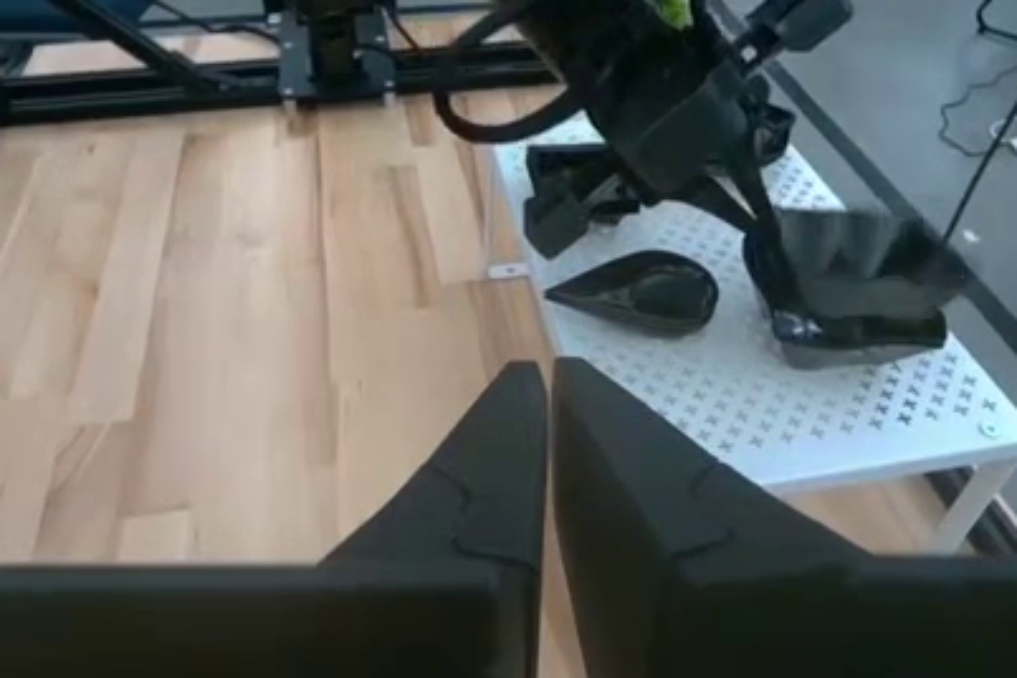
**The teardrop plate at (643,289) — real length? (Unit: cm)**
7.1cm

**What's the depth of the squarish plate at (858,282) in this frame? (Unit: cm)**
42.4cm

